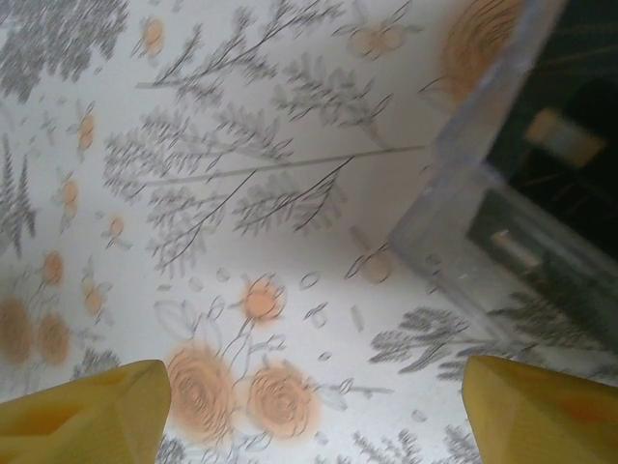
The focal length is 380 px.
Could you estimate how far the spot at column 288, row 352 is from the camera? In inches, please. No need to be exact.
Approximately 6 inches

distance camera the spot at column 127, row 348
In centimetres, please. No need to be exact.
Approximately 18 centimetres

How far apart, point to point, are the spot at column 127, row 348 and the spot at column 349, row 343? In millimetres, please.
Approximately 115 millimetres

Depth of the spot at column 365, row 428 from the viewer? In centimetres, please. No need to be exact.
Approximately 13 centimetres

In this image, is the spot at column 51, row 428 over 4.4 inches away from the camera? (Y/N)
N

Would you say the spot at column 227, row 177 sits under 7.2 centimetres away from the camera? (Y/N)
N

